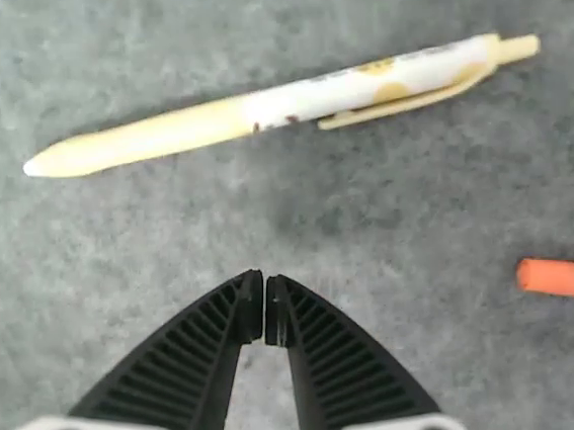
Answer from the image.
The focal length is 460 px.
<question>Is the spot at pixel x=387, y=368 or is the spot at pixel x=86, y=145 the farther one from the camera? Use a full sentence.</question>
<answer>Of the spot at pixel x=387, y=368 and the spot at pixel x=86, y=145, the more distant from the viewpoint is the spot at pixel x=86, y=145.</answer>
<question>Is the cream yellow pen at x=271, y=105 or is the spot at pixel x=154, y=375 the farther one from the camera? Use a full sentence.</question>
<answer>Of the cream yellow pen at x=271, y=105 and the spot at pixel x=154, y=375, the more distant from the viewpoint is the cream yellow pen at x=271, y=105.</answer>
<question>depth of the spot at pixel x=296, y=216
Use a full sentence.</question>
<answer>In this image, the depth of the spot at pixel x=296, y=216 is roughly 138 mm.</answer>
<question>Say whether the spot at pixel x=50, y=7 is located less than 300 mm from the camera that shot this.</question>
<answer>Yes.</answer>
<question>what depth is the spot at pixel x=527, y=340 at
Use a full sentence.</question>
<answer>The image puts the spot at pixel x=527, y=340 at a depth of 138 mm.</answer>
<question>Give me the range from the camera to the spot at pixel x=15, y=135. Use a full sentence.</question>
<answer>Seen from the camera, the spot at pixel x=15, y=135 lies at a depth of 142 mm.</answer>
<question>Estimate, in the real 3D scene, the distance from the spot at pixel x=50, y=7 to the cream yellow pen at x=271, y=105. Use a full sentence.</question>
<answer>The estimated distance from the cream yellow pen at x=271, y=105 to the spot at pixel x=50, y=7 is 71 mm.</answer>
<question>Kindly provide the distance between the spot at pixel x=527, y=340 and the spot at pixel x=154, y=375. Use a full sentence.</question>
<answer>A straight line from the spot at pixel x=527, y=340 to the spot at pixel x=154, y=375 would be 110 mm long.</answer>
